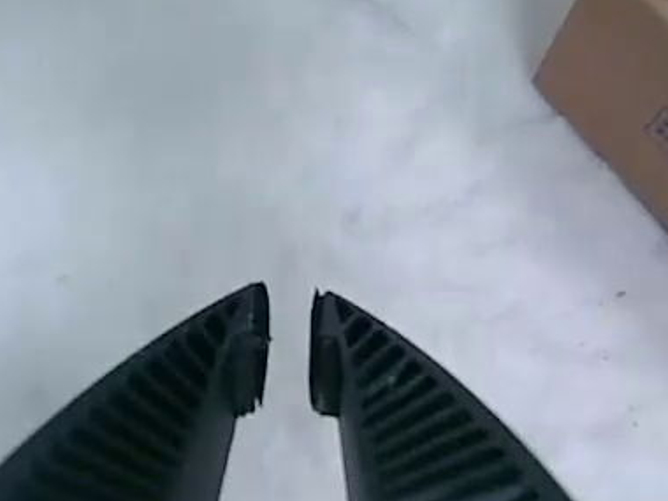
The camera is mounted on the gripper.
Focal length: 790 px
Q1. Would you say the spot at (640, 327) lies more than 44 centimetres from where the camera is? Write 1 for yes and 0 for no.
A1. 0

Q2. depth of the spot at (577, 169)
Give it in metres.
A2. 0.237 metres.

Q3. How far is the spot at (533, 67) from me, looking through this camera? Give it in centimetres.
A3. 25.2 centimetres.

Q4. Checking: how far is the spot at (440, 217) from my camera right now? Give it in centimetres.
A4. 22.5 centimetres.

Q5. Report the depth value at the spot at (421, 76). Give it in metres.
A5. 0.246 metres.

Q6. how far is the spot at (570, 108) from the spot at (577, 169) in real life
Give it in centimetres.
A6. 1.8 centimetres.

